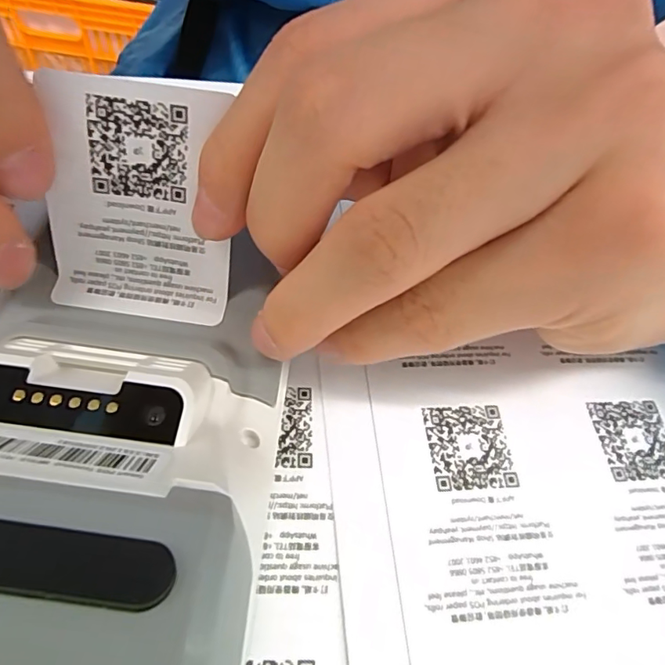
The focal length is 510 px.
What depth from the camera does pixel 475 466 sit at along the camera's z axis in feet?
0.45

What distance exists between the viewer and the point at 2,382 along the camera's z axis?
0.09 m

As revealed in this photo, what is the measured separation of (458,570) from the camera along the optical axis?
0.12m

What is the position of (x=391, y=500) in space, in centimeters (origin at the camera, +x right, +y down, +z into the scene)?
(1.4, 4.1, 12.9)

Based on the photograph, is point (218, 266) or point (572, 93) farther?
point (218, 266)

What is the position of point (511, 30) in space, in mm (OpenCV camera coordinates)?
(29, -50, 83)

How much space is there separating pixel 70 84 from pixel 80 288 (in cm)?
4.9

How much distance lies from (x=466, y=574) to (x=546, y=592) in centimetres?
1.9

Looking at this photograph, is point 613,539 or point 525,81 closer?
point 525,81

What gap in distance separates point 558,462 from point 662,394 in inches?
1.69

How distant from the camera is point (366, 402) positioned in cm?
14.1

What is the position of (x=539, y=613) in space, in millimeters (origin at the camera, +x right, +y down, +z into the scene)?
(47, 64, 122)

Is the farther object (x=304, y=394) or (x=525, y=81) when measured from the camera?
(x=304, y=394)

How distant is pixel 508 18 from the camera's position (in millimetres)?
83

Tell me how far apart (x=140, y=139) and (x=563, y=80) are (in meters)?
0.09

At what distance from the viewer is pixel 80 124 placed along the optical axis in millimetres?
106

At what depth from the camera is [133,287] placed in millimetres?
129

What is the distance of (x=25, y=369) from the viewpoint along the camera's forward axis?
0.307 ft

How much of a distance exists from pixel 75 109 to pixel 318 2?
0.522 ft

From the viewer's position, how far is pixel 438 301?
0.10m
